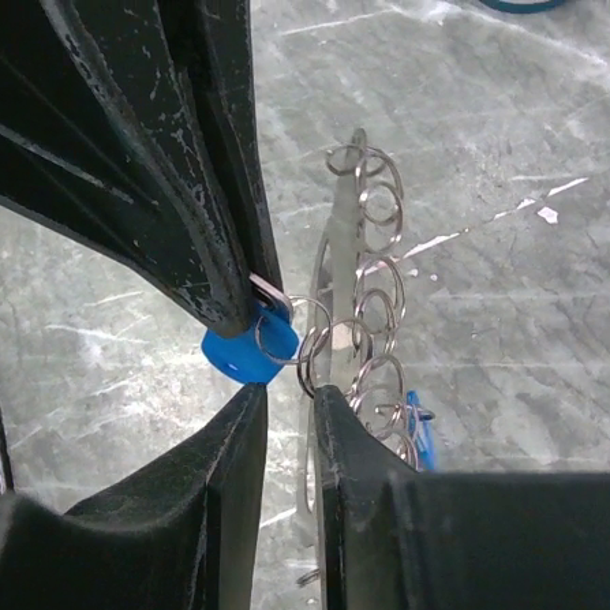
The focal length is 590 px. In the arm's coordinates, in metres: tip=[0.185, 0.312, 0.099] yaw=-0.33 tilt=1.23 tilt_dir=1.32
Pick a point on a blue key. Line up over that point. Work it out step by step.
Blue key: at (236, 355)
Where the gripper would land: (345, 449)
Error right in the picture: about -0.013 m
Error up in the picture: about 0.010 m
Picture right, in the arm's axes = (cos(yaw), sin(yaw)) = (cos(-0.33), sin(-0.33)) = (0.946, -0.324)
Picture up, in the arm's axes = (-sin(yaw), cos(yaw)) = (0.324, 0.946)
Move = error right * picture right + error up * picture up = -0.013 * (0.946, -0.324) + 0.010 * (0.324, 0.946) = (-0.009, 0.014) m
Target = tip + move = (0.185, 0.312) + (-0.009, 0.014) = (0.176, 0.326) m
Distance to move = sqrt((-0.009)^2 + 0.014^2) = 0.017 m
Lined up already (within 0.02 m)? 0.017 < 0.02, so yes
